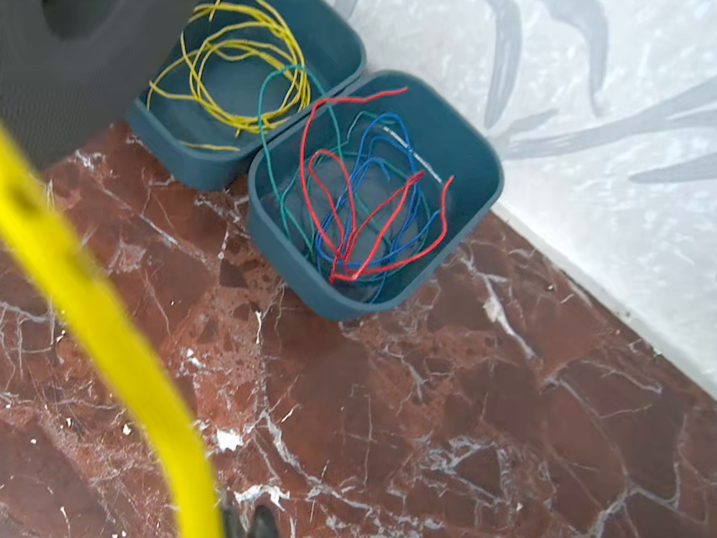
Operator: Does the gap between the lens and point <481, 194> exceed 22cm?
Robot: Yes
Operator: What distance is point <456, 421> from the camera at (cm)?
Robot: Approx. 42.6cm
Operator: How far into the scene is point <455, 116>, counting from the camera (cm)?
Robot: Approx. 48.4cm
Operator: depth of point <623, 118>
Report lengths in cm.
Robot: Approx. 48.3cm
